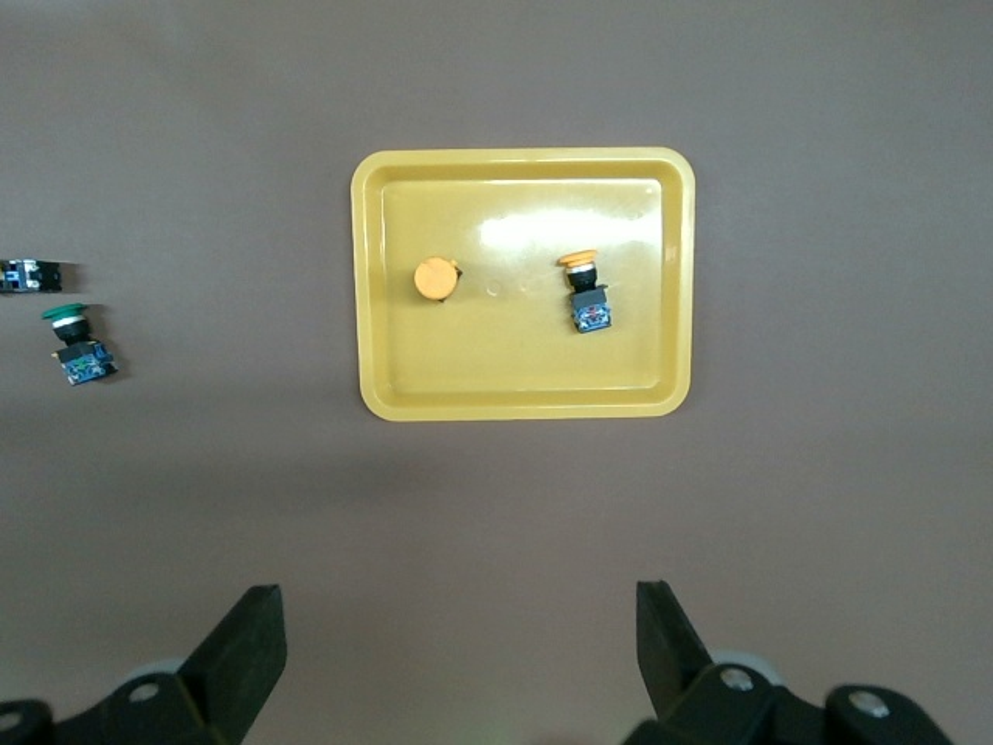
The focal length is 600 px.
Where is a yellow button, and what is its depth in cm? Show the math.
Location: (436, 278)
Edge pixels: (414, 273), (456, 283)
Size in pixels = √((456 − 414)² + (283 − 273)²) = 43 px
Physical size ≈ 3.9 cm
Depth = focal length × physical size / size in pixels = 600 × 3.9 / 43 = 54.4 cm
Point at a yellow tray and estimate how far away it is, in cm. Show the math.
Location: (491, 353)
Edge pixels: (356, 286), (691, 282)
Size in pixels = √((691 − 356)² + (286 − 282)²) = 335 px
Physical size ≈ 33.0 cm
Depth = focal length × physical size / size in pixels = 600 × 33.0 / 335 = 59.1 cm
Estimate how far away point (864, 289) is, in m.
0.616
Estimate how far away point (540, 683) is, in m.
0.677
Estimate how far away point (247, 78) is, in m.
0.588
